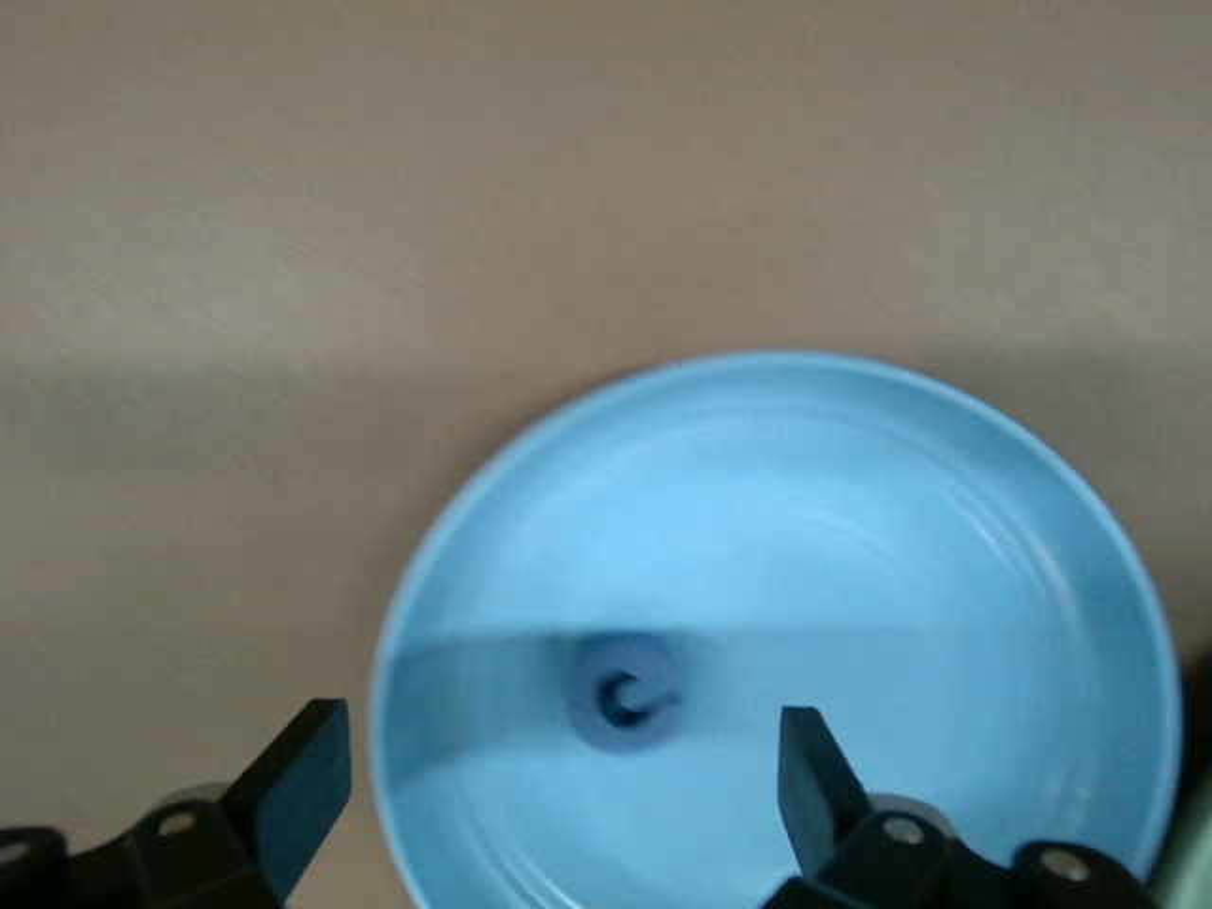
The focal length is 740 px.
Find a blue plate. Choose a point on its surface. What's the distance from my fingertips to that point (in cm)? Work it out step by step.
Where the fingertips would meet: pixel (565, 740), depth ≈ 16.4 cm
Blue plate: pixel (830, 534), depth ≈ 19.3 cm
Forward = object depth - fingertip depth = 19.3 - 16.4 = 2.9 cm
Right of the fingertips ≈ 6.8 cm
Down from the fingertips ≈ -4.3 cm
Distance = sqrt(forward^2 + right^2 + down^2) = sqrt(2.9^2 + 6.8^2 + (-4.3)^2) = 8.6 cm
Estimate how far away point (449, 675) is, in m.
0.193
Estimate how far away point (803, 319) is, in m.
0.190
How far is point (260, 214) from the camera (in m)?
0.190
